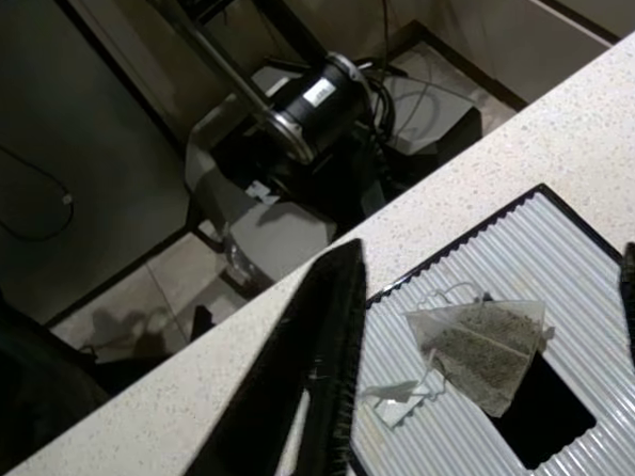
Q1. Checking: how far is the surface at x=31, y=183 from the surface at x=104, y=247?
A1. 0.8 feet

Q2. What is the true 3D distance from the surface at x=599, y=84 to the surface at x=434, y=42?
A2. 4.5 feet

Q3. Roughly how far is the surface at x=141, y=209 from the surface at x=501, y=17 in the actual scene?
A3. 3.3 feet

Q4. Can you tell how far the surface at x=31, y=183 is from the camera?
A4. 5.6 feet

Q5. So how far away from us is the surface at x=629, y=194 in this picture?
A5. 1.5 feet

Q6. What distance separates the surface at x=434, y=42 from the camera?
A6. 6.0 feet

